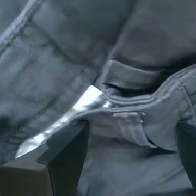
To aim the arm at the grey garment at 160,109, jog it 13 mm right and 17 mm up.
